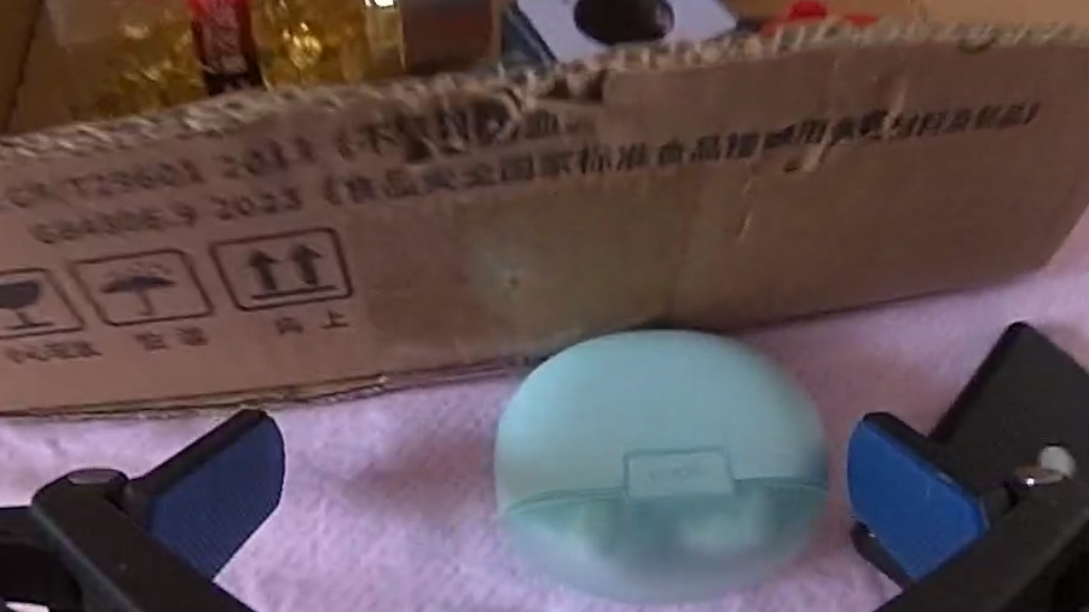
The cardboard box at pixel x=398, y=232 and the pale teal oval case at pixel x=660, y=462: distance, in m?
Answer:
0.06
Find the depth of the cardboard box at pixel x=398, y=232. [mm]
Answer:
133
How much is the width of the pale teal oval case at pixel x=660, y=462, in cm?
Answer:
6
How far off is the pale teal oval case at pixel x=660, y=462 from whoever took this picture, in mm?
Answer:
142
